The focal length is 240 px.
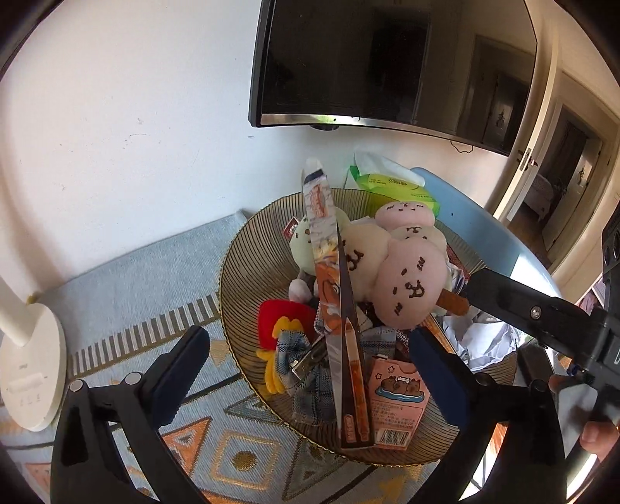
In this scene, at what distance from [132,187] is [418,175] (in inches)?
15.93

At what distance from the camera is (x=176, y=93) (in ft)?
0.513

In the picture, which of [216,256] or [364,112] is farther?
[216,256]

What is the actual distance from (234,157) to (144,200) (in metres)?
0.112

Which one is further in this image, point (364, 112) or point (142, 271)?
point (142, 271)

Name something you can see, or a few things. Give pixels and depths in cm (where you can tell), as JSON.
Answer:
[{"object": "ribbed glass bowl", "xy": [233, 264]}, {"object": "wall TV", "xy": [388, 66], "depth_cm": 14.9}, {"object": "white desk lamp", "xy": [31, 372]}, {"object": "long triangular snack box", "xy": [341, 330]}, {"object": "small pink carton", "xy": [399, 403]}]

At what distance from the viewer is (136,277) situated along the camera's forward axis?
0.214 meters

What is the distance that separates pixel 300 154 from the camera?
0.961 ft

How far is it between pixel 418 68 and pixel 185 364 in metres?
0.293

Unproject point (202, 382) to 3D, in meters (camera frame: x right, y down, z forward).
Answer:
(-0.084, 0.100, 0.161)

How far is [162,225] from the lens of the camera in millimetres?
241

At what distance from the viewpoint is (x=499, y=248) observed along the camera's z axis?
0.913 ft

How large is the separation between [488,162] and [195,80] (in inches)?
37.63

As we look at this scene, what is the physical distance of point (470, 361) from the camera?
0.131 meters

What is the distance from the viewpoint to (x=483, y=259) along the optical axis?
31.0cm

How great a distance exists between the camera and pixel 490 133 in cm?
33.7

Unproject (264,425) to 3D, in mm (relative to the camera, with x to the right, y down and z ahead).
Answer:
(-32, 126, 146)
